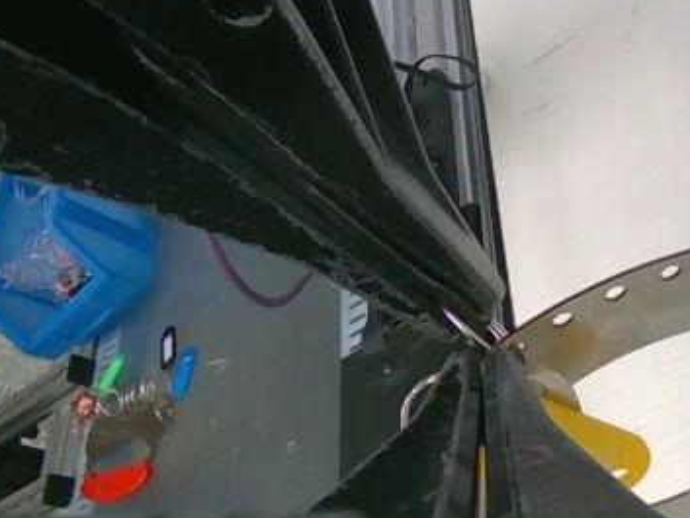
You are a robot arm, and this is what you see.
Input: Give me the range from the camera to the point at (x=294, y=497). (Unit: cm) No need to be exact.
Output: 58
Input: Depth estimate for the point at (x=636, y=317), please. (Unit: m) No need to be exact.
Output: 0.16
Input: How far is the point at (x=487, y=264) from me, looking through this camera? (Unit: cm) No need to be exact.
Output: 16
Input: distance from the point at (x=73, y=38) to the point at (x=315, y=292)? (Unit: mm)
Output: 554
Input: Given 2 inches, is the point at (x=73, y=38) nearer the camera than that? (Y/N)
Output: N
